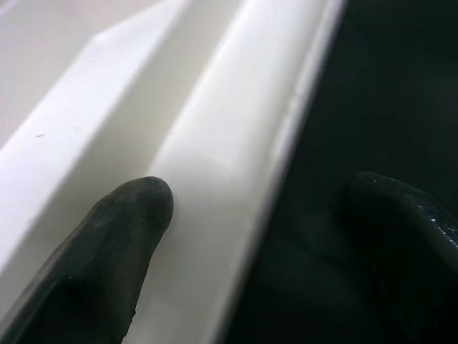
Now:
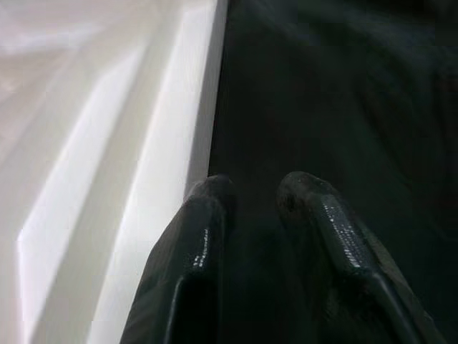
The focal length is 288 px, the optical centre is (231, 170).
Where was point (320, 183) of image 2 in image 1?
on the gripper
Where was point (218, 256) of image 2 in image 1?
on the gripper
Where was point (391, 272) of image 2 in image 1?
on the gripper
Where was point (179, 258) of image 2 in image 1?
on the gripper
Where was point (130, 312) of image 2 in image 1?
on the gripper
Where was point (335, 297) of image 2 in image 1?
on the gripper
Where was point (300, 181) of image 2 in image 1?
on the gripper
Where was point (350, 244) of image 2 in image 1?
on the gripper
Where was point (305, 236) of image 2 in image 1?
on the gripper
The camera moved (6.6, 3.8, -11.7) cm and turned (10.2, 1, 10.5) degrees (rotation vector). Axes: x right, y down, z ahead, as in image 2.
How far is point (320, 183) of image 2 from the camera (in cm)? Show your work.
In image 1: it moves with the camera, so can't triangulate
Depth ≈ 8.1 cm
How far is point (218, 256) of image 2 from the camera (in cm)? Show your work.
In image 1: it moves with the camera, so can't triangulate
Depth ≈ 6.3 cm
